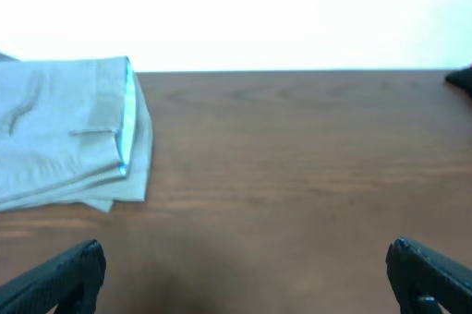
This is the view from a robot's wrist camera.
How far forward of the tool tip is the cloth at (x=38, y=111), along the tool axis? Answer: 0.26 m
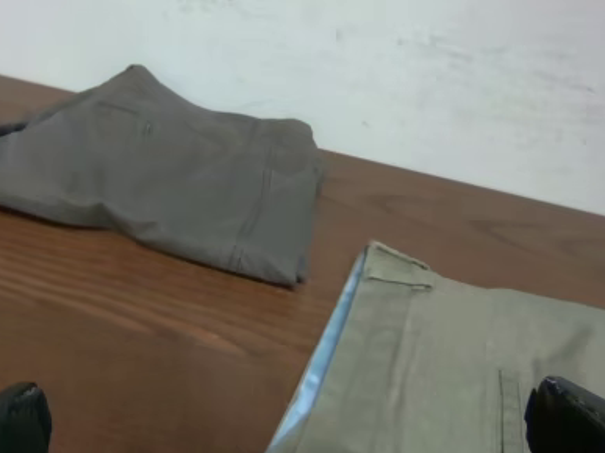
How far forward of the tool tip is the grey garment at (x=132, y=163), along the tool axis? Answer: 0.32 m
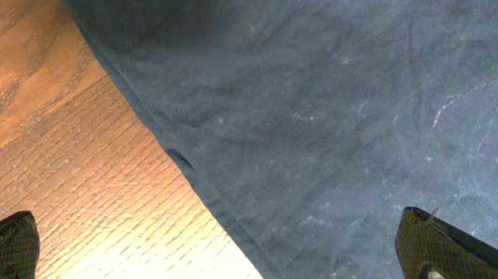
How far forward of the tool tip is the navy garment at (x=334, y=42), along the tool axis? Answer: 0.14 m
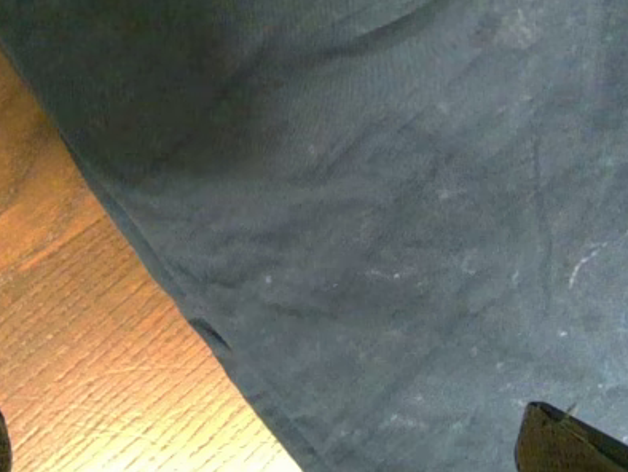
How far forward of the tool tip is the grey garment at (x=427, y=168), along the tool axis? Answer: 0.14 m
